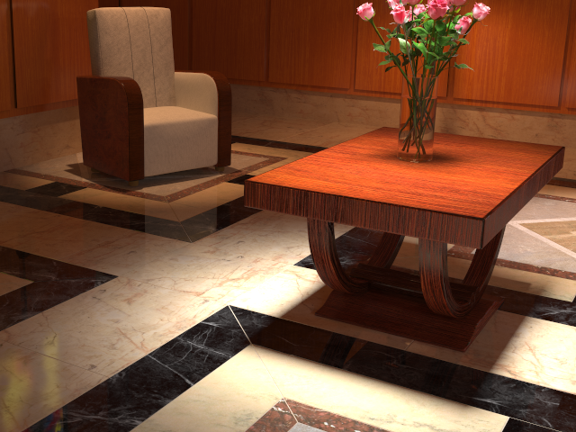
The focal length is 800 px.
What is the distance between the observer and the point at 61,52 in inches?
192

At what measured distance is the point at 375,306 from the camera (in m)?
2.81

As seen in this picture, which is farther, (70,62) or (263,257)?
(70,62)

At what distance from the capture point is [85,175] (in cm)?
464

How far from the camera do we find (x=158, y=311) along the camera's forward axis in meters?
2.77

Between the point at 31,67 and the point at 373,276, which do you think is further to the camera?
the point at 31,67

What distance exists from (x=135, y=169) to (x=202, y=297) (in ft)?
5.33

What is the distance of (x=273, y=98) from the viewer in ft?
22.8

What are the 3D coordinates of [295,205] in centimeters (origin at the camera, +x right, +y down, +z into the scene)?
(2, -3, 236)

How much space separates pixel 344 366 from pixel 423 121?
0.86 meters

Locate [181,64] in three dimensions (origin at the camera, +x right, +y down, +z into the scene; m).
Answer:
(-0.98, -1.40, 7.24)

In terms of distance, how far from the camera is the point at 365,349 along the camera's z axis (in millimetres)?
2565

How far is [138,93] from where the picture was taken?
4.27 meters

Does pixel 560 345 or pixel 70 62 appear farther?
pixel 70 62

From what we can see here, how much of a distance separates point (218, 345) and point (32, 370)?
1.89ft

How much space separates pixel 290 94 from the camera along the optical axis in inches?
270

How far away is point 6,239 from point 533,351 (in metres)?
2.20

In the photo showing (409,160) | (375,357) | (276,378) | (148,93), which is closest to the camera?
(276,378)

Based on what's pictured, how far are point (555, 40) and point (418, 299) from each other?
3542mm

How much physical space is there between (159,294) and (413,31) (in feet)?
4.23

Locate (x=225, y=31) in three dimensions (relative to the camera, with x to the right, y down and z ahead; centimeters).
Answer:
(-55, -162, 694)

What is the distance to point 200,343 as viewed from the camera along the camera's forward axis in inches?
100

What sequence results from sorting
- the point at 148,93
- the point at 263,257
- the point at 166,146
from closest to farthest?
the point at 263,257, the point at 166,146, the point at 148,93
